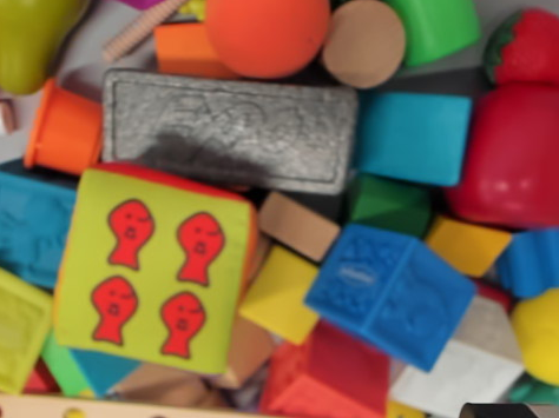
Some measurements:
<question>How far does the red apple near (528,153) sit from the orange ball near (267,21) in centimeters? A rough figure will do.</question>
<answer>Approx. 14 centimetres</answer>
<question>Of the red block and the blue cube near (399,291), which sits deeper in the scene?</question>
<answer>The red block</answer>
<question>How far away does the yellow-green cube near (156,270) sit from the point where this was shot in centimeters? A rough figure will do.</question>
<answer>Approx. 25 centimetres</answer>
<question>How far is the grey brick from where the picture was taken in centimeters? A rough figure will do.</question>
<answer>Approx. 30 centimetres</answer>
